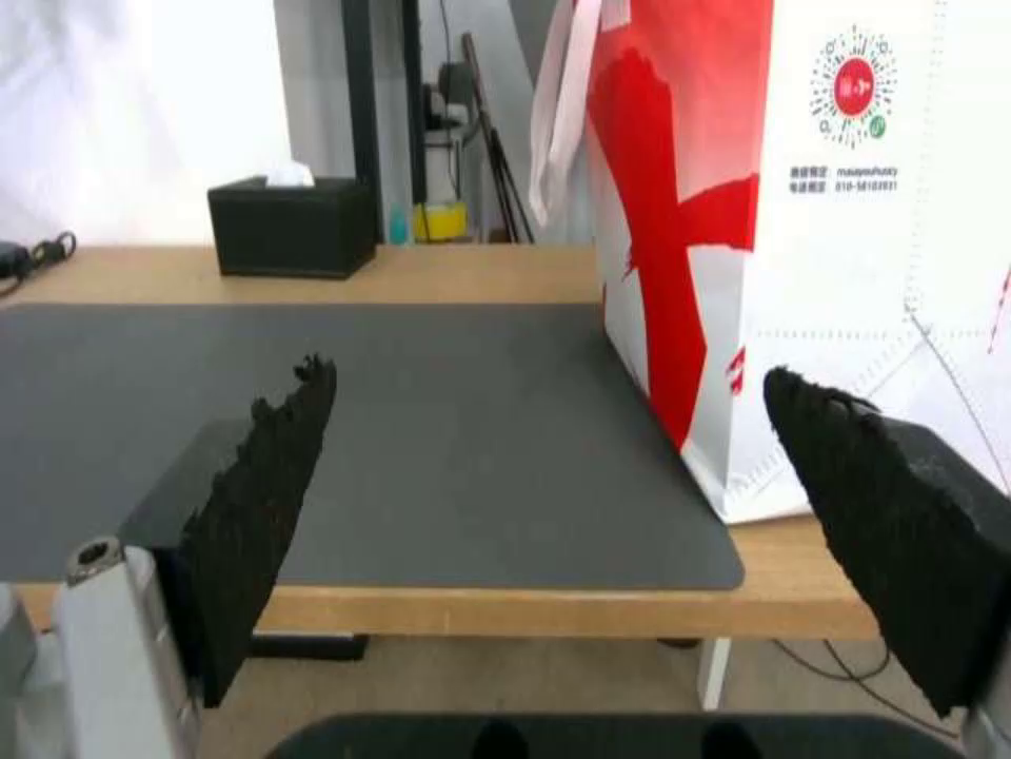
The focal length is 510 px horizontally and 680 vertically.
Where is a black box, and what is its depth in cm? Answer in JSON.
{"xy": [272, 230], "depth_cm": 72.7}
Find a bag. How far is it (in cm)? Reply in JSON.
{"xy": [801, 156], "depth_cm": 27.0}
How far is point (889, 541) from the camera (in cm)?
8.9
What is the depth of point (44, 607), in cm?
30.0
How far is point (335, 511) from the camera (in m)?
0.348
